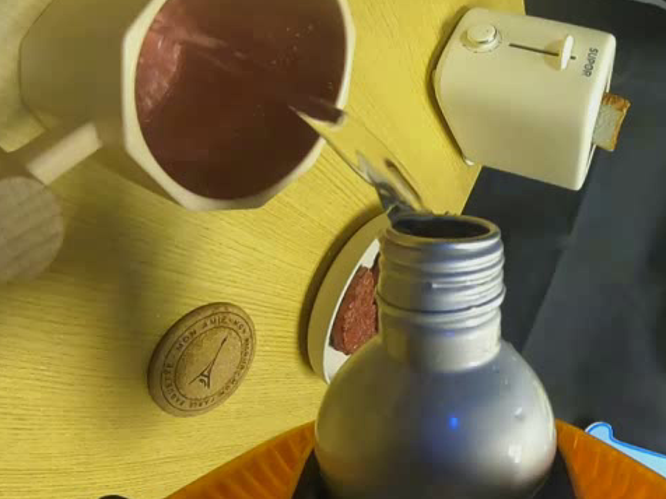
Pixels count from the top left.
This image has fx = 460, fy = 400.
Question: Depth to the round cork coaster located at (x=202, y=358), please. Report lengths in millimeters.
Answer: 267 millimetres

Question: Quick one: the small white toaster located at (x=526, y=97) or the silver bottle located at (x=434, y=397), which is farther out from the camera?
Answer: The small white toaster

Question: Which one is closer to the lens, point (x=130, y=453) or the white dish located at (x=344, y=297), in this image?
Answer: Point (x=130, y=453)

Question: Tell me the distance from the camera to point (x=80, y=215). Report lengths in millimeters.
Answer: 180 millimetres

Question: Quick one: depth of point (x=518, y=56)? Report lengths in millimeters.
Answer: 336 millimetres

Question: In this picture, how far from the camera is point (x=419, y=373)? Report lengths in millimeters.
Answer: 96 millimetres

